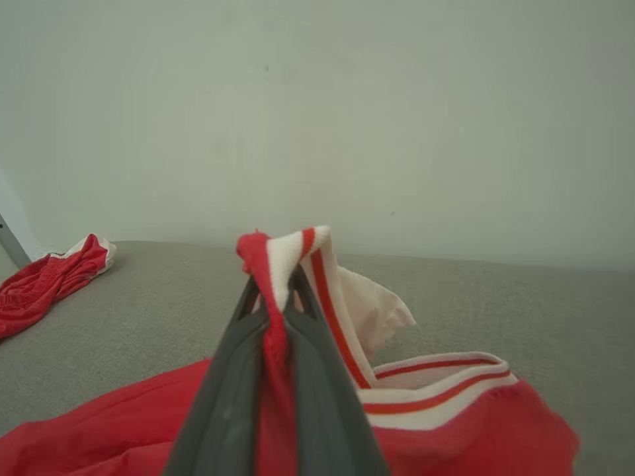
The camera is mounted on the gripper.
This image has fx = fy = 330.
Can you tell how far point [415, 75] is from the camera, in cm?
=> 43.5 centimeters
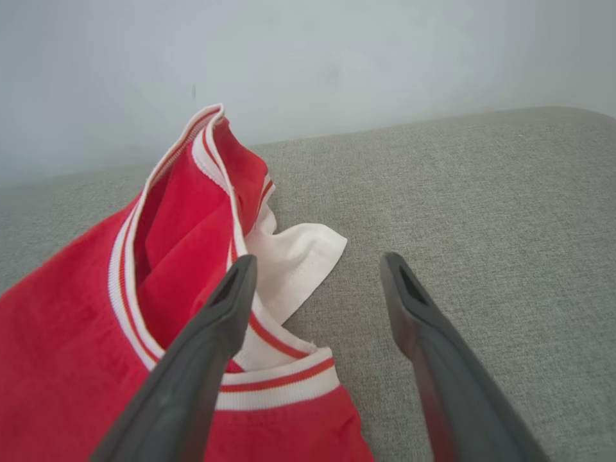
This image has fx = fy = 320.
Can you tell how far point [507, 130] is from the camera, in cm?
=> 26.7 centimeters
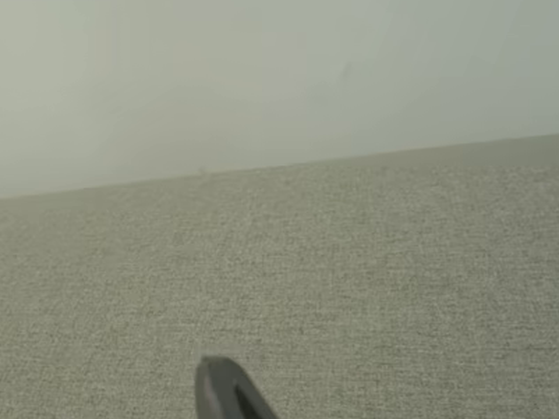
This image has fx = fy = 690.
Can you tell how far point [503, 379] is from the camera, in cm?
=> 24.1 centimeters
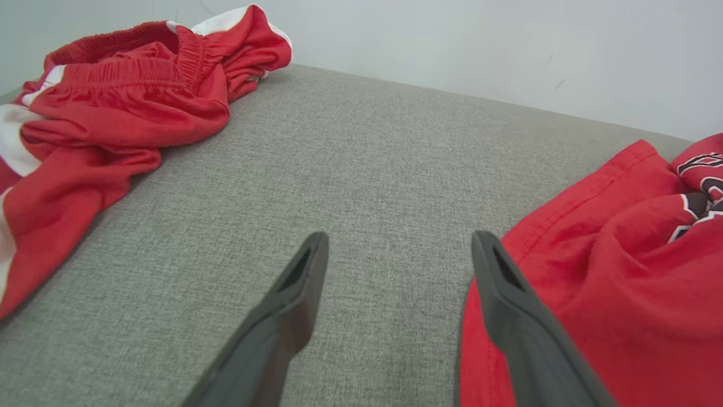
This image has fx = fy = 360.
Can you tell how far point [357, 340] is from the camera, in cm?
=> 15.4 centimeters
